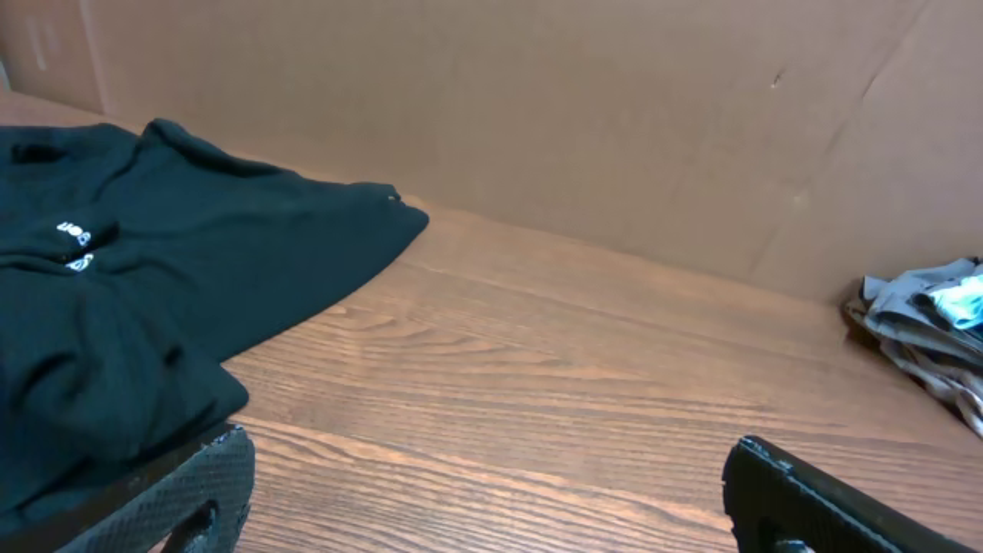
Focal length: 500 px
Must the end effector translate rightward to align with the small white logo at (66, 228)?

no

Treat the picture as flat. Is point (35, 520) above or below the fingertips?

In the picture, point (35, 520) is below the fingertips.

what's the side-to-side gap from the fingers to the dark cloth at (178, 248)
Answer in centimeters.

23.3 cm to the left to line up with the dark cloth at (178, 248).

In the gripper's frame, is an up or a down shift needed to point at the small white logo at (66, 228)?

For pointing at the small white logo at (66, 228), the required vertical shift in the gripper's frame is down.

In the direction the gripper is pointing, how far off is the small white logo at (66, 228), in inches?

9.2 in ahead.

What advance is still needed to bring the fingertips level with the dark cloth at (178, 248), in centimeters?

Looks like 26.8 cm.

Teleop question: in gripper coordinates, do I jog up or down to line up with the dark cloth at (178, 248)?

To aim directly at the dark cloth at (178, 248), the end effector must shift, in its own frame, down.

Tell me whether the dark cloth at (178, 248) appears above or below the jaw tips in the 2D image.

The dark cloth at (178, 248) appears above the jaw tips in the 2D image.

